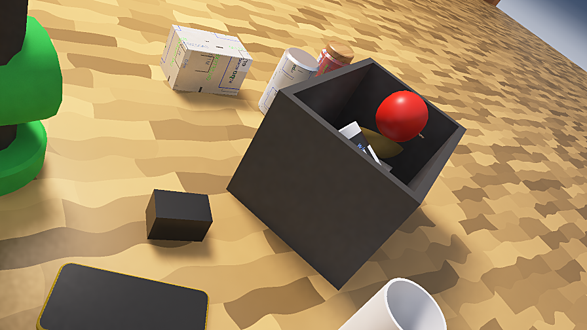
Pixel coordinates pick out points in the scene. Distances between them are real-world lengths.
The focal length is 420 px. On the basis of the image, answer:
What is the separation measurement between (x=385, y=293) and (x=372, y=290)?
15.9cm

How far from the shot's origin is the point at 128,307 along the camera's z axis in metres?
0.39

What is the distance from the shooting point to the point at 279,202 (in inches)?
20.93

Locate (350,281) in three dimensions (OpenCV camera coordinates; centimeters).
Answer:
(7.6, 15.4, 55.4)

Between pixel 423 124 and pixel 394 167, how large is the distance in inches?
6.12

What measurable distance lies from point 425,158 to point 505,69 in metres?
1.81

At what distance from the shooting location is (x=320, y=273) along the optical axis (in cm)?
53.7

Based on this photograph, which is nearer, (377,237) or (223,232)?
(377,237)

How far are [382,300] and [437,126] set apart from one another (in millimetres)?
376

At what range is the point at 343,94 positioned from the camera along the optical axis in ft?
2.26

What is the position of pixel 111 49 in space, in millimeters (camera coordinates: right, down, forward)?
(-298, -189, 685)

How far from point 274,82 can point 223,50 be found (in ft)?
0.33

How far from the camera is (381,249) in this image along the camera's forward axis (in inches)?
24.87

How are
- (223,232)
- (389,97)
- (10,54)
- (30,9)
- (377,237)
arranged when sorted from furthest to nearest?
(30,9), (389,97), (223,232), (377,237), (10,54)

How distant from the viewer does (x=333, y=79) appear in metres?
0.58

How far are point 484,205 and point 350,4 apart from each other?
106.0 centimetres

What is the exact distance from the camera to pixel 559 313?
73.1 centimetres

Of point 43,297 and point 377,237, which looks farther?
point 377,237

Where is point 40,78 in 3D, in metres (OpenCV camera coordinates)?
(-0.228, -0.078, 0.378)

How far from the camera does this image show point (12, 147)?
1.378 feet

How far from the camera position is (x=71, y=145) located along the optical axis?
50.3 centimetres

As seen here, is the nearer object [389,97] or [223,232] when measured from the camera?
[223,232]

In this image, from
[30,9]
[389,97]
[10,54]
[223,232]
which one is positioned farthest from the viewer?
[30,9]
